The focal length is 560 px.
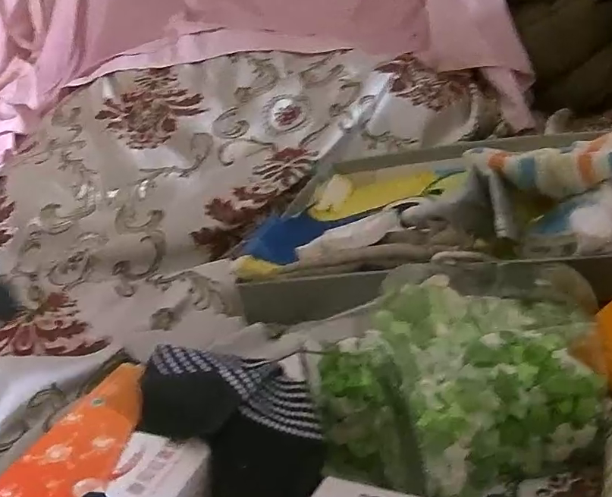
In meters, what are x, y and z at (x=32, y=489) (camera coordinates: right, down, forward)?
(-0.116, 0.097, 0.201)

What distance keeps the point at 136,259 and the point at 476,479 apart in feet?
1.372

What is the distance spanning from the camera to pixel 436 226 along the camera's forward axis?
38.0 centimetres

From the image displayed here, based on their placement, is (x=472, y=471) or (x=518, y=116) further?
(x=518, y=116)

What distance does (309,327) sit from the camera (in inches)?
15.77

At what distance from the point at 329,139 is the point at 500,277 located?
0.361 metres

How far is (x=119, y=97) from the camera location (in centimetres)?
77.4

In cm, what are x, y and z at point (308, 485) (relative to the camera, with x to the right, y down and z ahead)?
(0.1, 10.1, 22.7)

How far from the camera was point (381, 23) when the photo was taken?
100.4cm

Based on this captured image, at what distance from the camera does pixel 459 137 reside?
656 mm

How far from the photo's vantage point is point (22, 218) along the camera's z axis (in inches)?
23.64

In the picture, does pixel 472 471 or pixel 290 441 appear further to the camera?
pixel 290 441

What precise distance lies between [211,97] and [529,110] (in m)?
0.442

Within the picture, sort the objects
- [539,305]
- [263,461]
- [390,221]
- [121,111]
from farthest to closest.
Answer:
1. [121,111]
2. [390,221]
3. [539,305]
4. [263,461]

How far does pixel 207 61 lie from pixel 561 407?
713 mm

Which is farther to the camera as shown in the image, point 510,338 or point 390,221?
point 390,221

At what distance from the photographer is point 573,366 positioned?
0.758 ft

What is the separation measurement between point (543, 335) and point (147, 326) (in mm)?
277

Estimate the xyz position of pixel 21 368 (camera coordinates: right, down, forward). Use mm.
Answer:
(-184, 71, 326)

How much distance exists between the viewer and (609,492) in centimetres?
17.8

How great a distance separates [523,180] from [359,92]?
0.369m

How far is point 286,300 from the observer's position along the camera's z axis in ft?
1.335

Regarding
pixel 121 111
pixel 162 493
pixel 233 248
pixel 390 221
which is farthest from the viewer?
pixel 121 111
